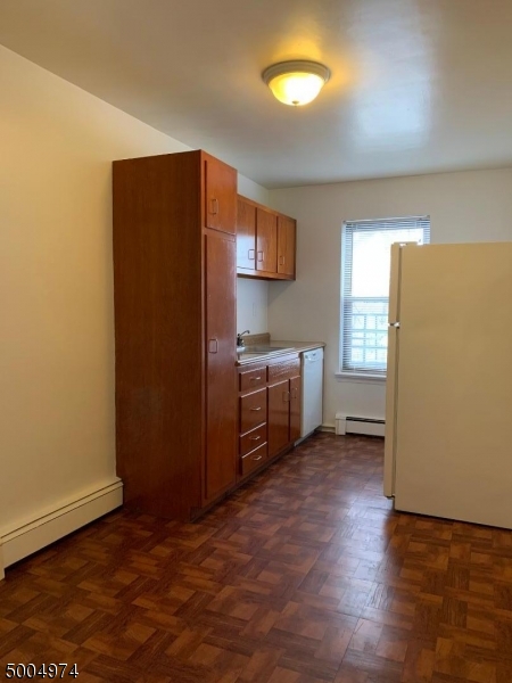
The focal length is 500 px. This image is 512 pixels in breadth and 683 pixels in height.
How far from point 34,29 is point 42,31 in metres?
0.03

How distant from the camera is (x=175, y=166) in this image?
282cm

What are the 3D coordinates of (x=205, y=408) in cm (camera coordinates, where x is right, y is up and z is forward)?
(-29, -39, 290)

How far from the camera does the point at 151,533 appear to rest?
2.78 m

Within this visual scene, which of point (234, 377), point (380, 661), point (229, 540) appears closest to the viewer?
point (380, 661)

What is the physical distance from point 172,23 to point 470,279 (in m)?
2.03

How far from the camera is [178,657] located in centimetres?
179

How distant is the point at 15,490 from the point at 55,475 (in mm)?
256

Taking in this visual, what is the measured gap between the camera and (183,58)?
2371 mm

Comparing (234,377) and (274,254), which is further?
(274,254)

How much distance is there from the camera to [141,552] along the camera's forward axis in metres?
2.56

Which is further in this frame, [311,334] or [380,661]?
[311,334]

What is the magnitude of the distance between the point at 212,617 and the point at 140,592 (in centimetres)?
37

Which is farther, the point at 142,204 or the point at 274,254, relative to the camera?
the point at 274,254

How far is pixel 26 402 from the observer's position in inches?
97.7

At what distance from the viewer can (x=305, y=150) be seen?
3.80 metres

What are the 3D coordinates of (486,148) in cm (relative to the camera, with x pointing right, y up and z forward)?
(171, 143, 372)

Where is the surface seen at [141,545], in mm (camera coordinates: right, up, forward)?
(-601, -1074, 2635)

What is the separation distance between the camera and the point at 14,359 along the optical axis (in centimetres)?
240

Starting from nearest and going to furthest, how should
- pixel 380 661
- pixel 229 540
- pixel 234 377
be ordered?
pixel 380 661, pixel 229 540, pixel 234 377

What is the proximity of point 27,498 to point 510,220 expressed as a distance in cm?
418

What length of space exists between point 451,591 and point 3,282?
247cm

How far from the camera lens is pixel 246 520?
2.96 metres
